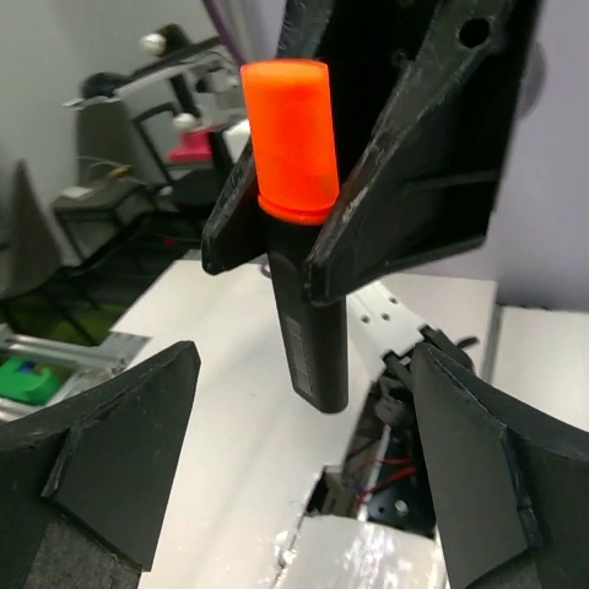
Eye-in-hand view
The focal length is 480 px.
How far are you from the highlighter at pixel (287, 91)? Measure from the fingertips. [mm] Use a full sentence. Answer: The distance separating the highlighter at pixel (287, 91) from the fingertips is 77mm.
